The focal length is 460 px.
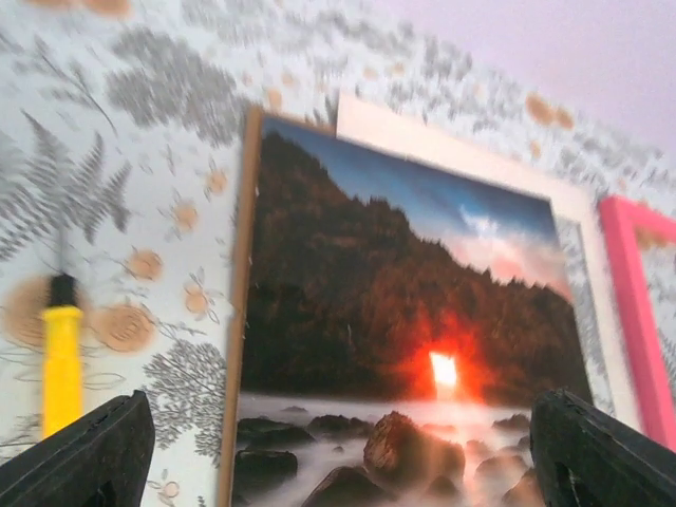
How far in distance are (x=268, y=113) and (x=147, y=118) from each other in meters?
0.090

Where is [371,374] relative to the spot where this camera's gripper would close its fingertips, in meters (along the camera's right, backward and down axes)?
(0.022, -0.210, 0.046)

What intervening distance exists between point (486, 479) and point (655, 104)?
495 millimetres

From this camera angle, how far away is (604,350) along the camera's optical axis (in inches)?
16.48

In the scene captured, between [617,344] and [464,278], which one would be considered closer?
[464,278]

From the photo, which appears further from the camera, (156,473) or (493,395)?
(493,395)

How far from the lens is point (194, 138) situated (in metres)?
0.322

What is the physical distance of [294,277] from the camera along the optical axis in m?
0.309

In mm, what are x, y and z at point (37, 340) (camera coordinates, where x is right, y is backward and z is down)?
(-158, -235, 46)

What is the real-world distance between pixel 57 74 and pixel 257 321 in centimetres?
21.1

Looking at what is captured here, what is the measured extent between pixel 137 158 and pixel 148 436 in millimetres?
245

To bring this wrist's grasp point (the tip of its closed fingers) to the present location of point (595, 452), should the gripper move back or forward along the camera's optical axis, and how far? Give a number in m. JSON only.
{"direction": "back", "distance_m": 0.024}

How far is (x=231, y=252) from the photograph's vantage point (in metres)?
0.301

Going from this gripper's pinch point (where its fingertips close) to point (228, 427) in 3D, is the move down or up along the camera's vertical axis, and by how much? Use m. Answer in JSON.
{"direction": "down", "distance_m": 0.064}

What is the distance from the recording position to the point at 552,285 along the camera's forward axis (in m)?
0.417

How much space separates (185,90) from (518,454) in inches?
14.17

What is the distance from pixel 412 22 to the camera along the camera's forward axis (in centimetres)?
48.5

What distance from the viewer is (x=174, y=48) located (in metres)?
0.345

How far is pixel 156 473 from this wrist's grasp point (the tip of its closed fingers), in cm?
18.8

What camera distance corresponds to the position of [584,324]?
420mm

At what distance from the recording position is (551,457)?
0.086 m

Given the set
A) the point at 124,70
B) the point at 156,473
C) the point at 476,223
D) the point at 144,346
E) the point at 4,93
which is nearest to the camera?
the point at 156,473

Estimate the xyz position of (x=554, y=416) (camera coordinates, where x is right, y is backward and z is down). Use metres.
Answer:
(0.040, -0.085, 0.030)

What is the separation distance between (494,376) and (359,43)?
324 mm

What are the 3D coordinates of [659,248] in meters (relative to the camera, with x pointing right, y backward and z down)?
(0.370, -0.527, -0.005)

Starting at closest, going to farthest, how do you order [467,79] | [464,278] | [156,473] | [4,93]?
1. [156,473]
2. [4,93]
3. [464,278]
4. [467,79]
